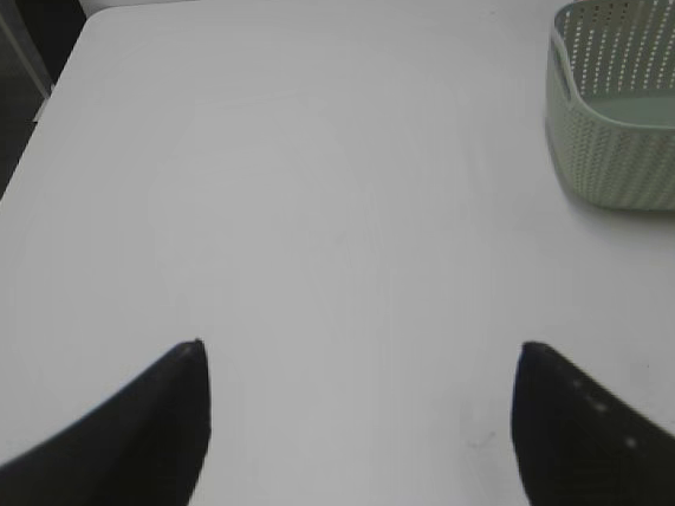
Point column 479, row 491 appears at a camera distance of 32.0 cm.
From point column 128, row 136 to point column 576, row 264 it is 39.7 cm.
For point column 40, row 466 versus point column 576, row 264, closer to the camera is point column 40, row 466.
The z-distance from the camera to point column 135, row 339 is 39.2 cm.
